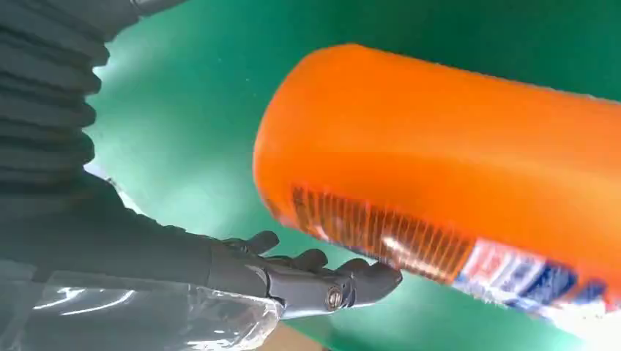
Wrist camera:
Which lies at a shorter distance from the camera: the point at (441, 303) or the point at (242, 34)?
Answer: The point at (242, 34)
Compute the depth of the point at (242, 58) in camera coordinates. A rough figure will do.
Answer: Roughly 7 inches
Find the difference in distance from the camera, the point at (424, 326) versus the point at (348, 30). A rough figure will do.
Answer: Roughly 8 inches
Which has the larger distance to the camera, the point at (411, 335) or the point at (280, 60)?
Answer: The point at (411, 335)
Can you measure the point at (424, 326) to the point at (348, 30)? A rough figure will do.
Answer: Roughly 13 inches
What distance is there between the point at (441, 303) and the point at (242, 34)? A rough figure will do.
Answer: Roughly 11 inches
